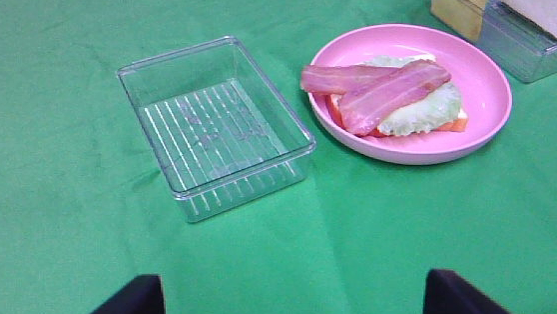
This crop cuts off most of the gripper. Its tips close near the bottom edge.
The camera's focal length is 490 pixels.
With respect to the fingers, the pink bacon strip at (x=365, y=106) is located on the right.
The forward offset of the pink bacon strip at (x=365, y=106) from the gripper's fingertips along the approach axis is 380 millimetres.
